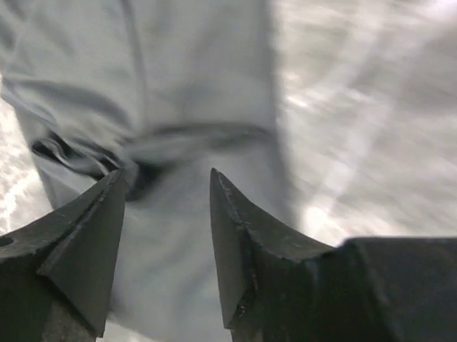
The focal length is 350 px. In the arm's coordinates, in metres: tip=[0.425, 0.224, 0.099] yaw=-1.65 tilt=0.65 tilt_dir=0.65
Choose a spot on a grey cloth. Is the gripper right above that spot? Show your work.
Grey cloth: at (128, 30)
Spot straight below the gripper: (230, 119)
Offset right in the image ≈ -0.069 m
Offset up in the image ≈ 0.050 m
Image right, in the arm's axes = (cos(yaw), sin(yaw)) = (cos(-1.65), sin(-1.65)) = (-0.079, -0.997)
Image up, in the arm's axes = (-sin(yaw), cos(yaw)) = (0.997, -0.079)
Move = offset right × image right + offset up × image up = -0.069 × (-0.079, -0.997) + 0.050 × (0.997, -0.079) = (0.055, 0.065) m
New position = tip + move = (0.425, 0.224) + (0.055, 0.065) = (0.480, 0.289) m
Distance to move = √(0.055² + 0.065²) = 0.085 m
Lined up (within 0.02 m)? 0.085 ≥ 0.02, so no
